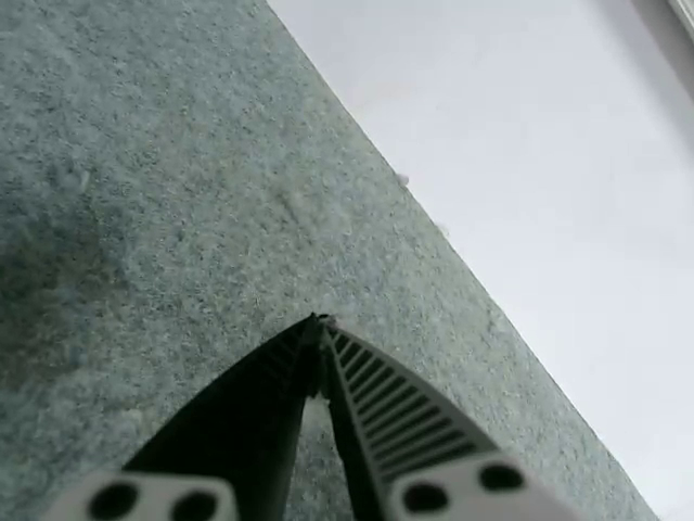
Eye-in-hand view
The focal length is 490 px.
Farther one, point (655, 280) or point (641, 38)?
point (655, 280)
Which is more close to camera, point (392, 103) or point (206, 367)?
point (206, 367)
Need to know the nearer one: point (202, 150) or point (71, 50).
point (71, 50)
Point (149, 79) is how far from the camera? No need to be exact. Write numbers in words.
twenty-six centimetres
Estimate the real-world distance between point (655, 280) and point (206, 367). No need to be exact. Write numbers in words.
thirty-nine centimetres
